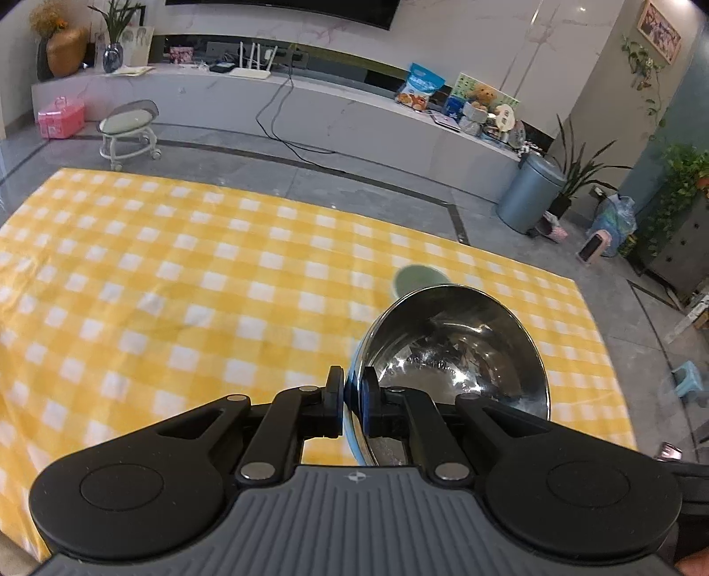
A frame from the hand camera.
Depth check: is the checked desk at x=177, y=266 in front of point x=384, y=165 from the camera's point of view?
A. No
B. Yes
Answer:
B
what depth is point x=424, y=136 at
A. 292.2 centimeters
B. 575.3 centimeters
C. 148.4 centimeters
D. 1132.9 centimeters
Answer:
C
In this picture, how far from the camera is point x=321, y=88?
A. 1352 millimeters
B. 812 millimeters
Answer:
A
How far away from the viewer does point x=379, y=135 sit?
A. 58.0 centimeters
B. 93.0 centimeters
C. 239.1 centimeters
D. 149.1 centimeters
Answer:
D
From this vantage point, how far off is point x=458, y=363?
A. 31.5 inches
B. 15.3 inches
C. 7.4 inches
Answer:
C
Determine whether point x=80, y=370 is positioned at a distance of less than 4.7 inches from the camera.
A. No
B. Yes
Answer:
A
